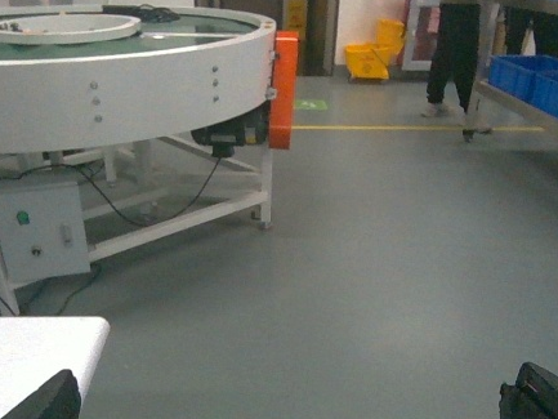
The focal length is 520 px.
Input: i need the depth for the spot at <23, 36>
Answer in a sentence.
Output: From the lens, the spot at <23, 36> is about 182.4 cm away.
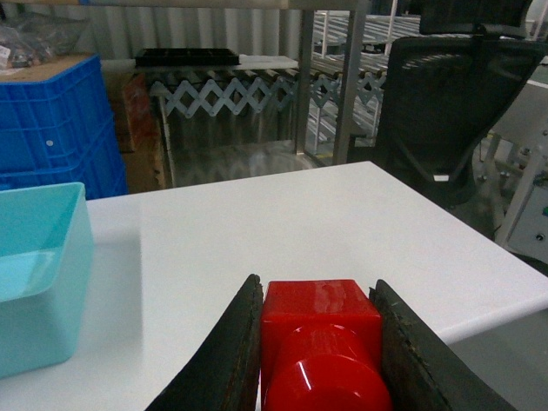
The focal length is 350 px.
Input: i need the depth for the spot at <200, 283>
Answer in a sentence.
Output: From the lens, the spot at <200, 283> is about 48.0 cm away.
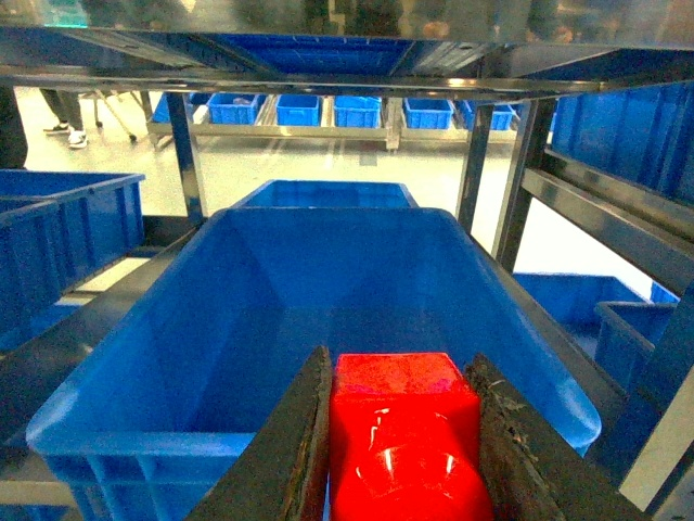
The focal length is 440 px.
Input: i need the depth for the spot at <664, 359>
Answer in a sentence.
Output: From the lens, the spot at <664, 359> is about 33.7 cm away.
